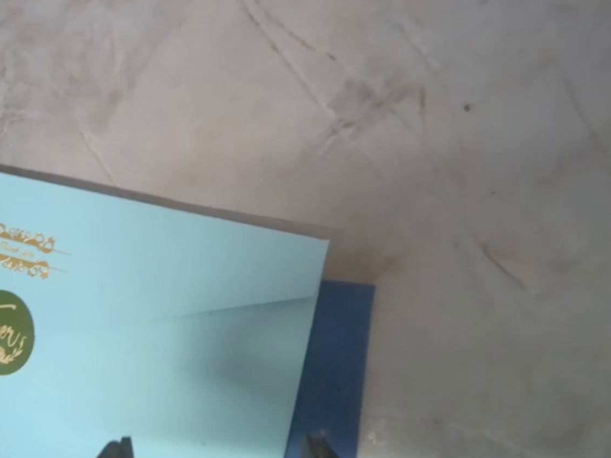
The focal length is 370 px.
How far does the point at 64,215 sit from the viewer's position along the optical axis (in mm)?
117

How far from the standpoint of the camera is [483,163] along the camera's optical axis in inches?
5.03

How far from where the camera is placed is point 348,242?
0.126m

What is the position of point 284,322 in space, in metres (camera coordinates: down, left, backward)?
(0.030, 0.008, -0.124)

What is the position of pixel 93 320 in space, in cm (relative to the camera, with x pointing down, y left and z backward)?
(3.1, 7.7, -11.8)

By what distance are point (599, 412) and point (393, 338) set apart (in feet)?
0.197

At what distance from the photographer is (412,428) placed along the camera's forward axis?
127mm

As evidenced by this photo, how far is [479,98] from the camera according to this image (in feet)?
0.419

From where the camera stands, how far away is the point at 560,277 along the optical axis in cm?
12.9

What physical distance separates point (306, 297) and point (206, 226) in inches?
1.60

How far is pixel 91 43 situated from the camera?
0.396ft

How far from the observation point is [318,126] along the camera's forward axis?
0.125m

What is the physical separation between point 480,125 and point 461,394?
0.254 feet

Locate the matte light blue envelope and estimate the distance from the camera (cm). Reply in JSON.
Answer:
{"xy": [97, 377], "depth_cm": 11.8}
